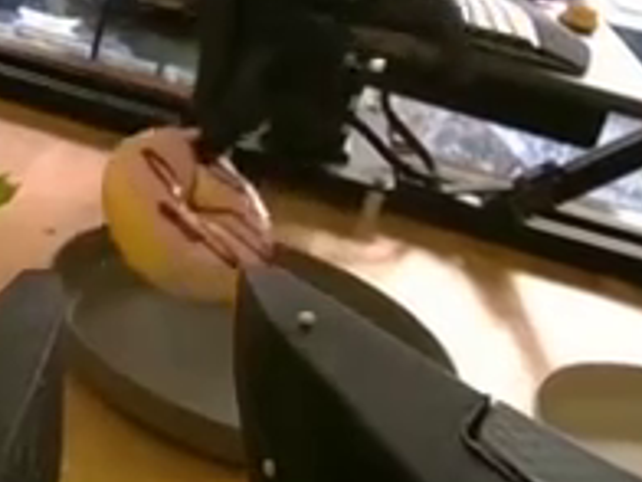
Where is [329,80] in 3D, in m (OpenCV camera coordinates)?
(0.002, -0.076, 0.512)

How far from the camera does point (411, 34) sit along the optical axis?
19.34 inches

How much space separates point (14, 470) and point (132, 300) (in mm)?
459

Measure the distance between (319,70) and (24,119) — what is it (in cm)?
32.1

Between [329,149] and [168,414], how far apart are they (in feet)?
1.211

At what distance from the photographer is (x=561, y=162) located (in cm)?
80.7

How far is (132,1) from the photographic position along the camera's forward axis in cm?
53.2

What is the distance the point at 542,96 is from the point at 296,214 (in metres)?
0.458

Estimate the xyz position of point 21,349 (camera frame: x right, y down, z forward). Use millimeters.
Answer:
(-23, 9, 81)

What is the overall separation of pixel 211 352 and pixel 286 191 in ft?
0.896

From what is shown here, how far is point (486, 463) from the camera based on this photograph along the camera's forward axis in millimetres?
71

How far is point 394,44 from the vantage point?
0.492m

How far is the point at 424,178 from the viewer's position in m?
0.803

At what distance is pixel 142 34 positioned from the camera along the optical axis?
0.548 meters

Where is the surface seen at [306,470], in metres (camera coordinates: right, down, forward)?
(-0.002, 0.018, 0.088)

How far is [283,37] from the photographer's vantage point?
0.497 meters

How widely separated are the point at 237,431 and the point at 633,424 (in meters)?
0.238

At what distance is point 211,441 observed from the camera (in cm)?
43.3
